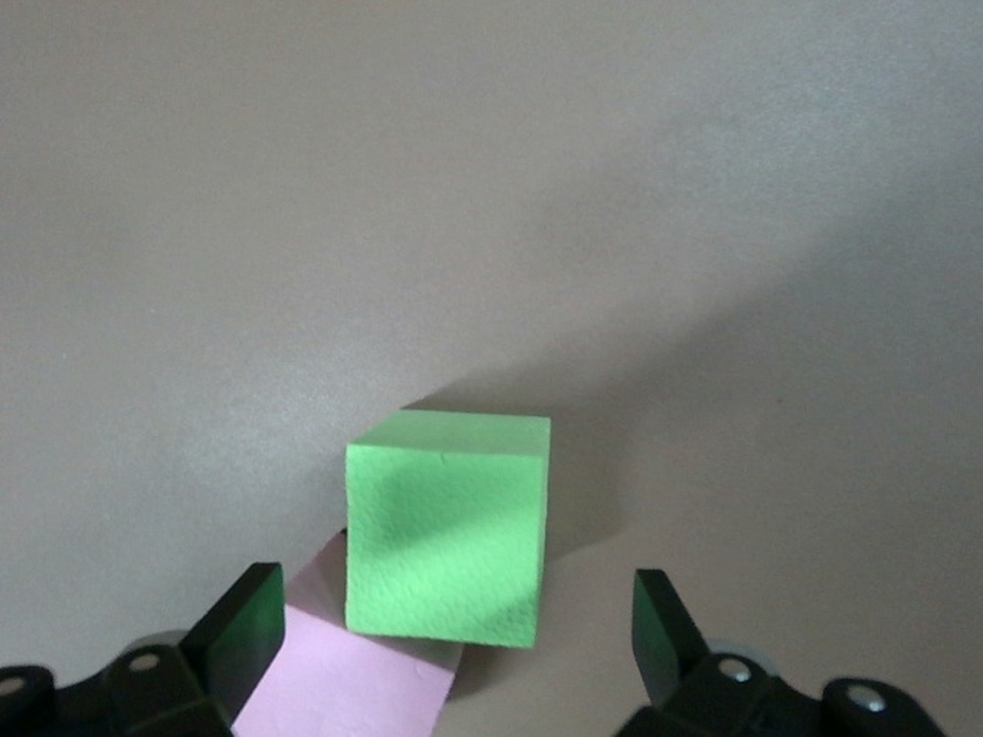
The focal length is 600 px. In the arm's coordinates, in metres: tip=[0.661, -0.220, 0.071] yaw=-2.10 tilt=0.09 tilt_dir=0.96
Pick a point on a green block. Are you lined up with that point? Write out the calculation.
Green block: pixel (450, 530)
Going straight down, the gripper lands at: (466, 576)
Gap right in the image ≈ -0.004 m
Gap up in the image ≈ 0.015 m
Image right, in the arm's axes = (cos(yaw), sin(yaw)) = (cos(-2.10), sin(-2.10)) = (-0.505, -0.863)
Image up, in the arm's axes = (-sin(yaw), cos(yaw)) = (0.863, -0.505)
Move = gap right * image right + gap up * image up = -0.004 * (-0.505, -0.863) + 0.015 * (0.863, -0.505) = (0.015, -0.004) m
Target = tip + move = (0.661, -0.220) + (0.015, -0.004) = (0.676, -0.224) m
Length of the move = sqrt(0.015^2 + (-0.004)^2) = 0.016 m
Lined up (within 0.02 m)? 0.016 < 0.02, so yes
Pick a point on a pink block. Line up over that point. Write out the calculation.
Pink block: pixel (361, 684)
Going straight down, the gripper lands at: (466, 576)
Gap right in the image ≈ -0.034 m
Gap up in the image ≈ -0.036 m
Image right, in the arm's axes = (cos(yaw), sin(yaw)) = (cos(-2.10), sin(-2.10)) = (-0.505, -0.863)
Image up, in the arm's axes = (-sin(yaw), cos(yaw)) = (0.863, -0.505)
Move = gap right * image right + gap up * image up = -0.034 * (-0.505, -0.863) + (-0.036) * (0.863, -0.505) = (-0.014, 0.048) m
Target = tip + move = (0.661, -0.220) + (-0.014, 0.048) = (0.647, -0.172) m
Length of the move = sqrt((-0.014)^2 + 0.048^2) = 0.050 m
Lined up already (within 0.02 m)? 0.050 >= 0.02, so no
